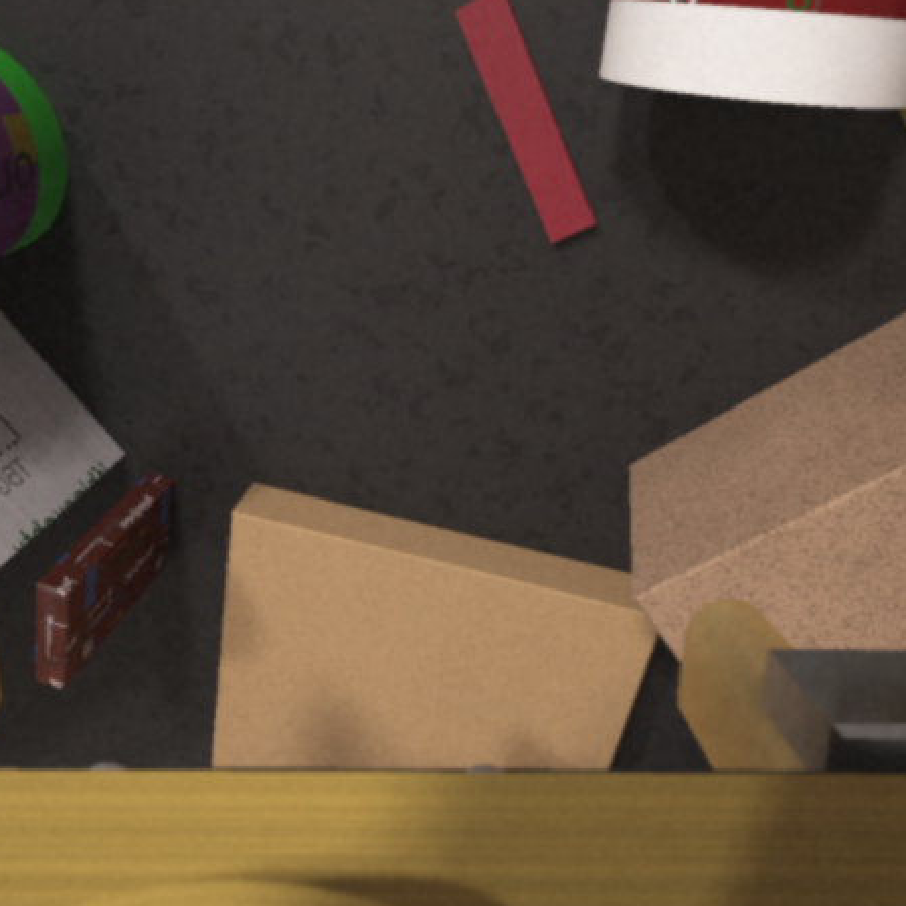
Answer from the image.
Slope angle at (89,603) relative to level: 90 degrees
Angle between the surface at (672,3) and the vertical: 50 degrees
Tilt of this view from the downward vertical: 26 degrees
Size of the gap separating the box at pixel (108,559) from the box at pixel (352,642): 3 cm
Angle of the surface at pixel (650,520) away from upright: 0 degrees
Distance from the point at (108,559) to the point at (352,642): 8 cm
